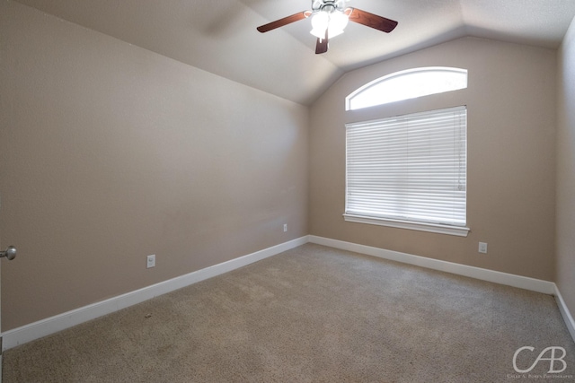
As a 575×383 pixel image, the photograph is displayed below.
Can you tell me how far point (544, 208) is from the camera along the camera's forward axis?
2.58 metres

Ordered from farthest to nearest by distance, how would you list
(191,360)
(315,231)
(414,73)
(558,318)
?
1. (315,231)
2. (414,73)
3. (558,318)
4. (191,360)

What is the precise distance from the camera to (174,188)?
2.70 m

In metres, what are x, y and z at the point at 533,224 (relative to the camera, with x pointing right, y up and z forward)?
(2.56, -0.35, 2.64)

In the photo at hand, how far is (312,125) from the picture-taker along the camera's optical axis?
4.43 m

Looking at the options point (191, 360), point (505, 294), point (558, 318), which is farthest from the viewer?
point (505, 294)

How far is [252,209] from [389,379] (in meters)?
2.47

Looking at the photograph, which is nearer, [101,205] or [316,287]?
[101,205]

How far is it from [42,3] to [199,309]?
2691 mm

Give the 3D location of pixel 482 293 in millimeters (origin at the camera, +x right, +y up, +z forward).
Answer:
(2005, -1051, 2605)

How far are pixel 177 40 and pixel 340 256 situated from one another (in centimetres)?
334

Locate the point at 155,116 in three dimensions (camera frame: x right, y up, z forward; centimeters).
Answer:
(-132, 76, 254)

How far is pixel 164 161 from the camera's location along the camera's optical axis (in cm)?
262

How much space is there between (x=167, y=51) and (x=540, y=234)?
423cm

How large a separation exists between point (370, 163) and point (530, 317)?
240 cm

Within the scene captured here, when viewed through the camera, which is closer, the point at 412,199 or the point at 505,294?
the point at 505,294

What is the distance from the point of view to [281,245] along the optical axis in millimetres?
4016

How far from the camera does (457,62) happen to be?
3.03m

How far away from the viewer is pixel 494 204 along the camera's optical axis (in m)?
2.85

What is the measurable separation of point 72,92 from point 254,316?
239 cm

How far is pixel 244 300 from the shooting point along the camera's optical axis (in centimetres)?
250

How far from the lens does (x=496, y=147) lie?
281 centimetres

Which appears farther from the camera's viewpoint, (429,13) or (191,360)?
(429,13)
